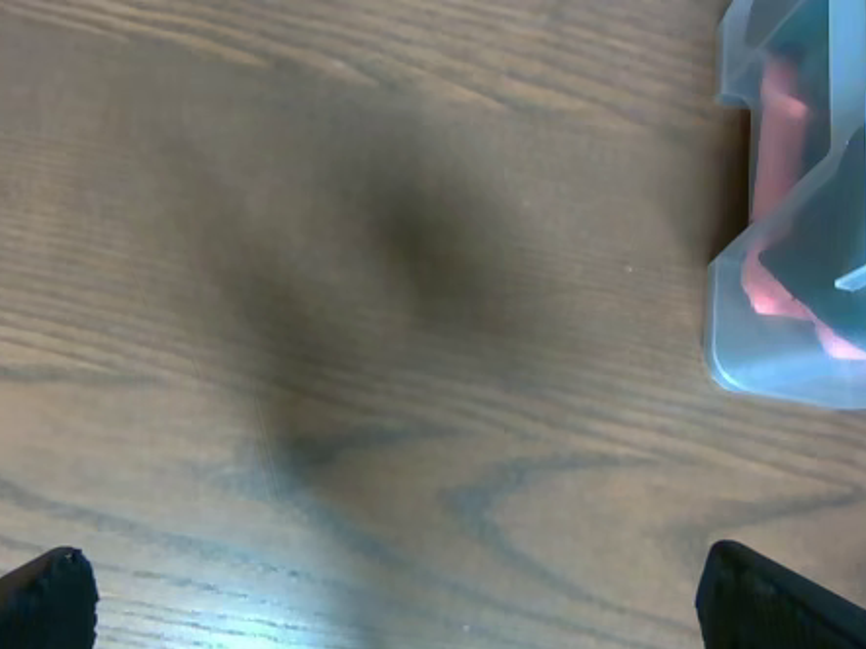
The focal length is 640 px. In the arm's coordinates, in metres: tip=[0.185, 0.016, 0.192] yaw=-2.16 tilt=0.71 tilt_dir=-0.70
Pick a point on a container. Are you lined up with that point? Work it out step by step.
Container: pixel (829, 335)
Spot straight below the gripper: (338, 536)
Error right in the picture ~ 0.184 m
Error up in the picture ~ 0.077 m
Picture right, in the arm's axes = (cos(yaw), sin(yaw)) = (cos(-2.16), sin(-2.16)) = (-0.556, -0.831)
Picture up, in the arm's axes = (-sin(yaw), cos(yaw)) = (0.831, -0.556)
Move = error right * picture right + error up * picture up = 0.184 * (-0.556, -0.831) + 0.077 * (0.831, -0.556) = (-0.038, -0.196) m
Goal = tip + move = (0.185, 0.016) + (-0.038, -0.196) = (0.147, -0.180) m
Length of the move = sqrt((-0.038)**2 + (-0.196)**2) = 0.200 m
Lined up (within 0.02 m)? 0.200 >= 0.02, so no
